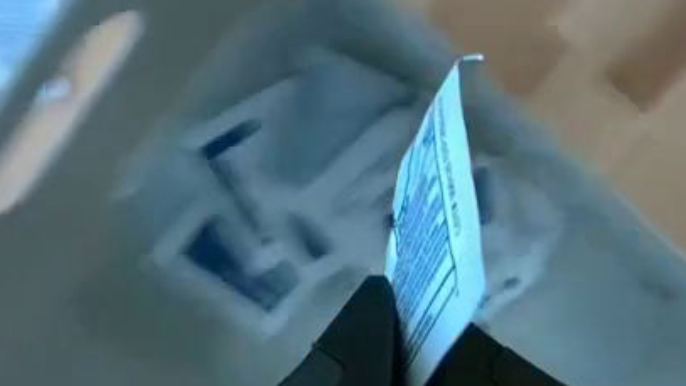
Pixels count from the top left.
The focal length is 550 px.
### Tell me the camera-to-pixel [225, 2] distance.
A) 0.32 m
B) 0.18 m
B) 0.18 m

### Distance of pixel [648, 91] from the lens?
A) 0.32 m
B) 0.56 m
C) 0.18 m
C) 0.18 m

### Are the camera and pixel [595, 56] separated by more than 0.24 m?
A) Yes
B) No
B) No

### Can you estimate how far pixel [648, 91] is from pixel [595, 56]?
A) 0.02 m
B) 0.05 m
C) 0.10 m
A) 0.02 m

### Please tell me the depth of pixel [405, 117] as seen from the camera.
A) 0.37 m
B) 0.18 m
B) 0.18 m

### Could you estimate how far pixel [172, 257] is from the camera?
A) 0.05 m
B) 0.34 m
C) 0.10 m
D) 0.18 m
D) 0.18 m

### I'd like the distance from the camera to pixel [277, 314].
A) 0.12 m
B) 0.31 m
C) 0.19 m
C) 0.19 m

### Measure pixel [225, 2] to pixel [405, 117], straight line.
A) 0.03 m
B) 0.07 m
B) 0.07 m

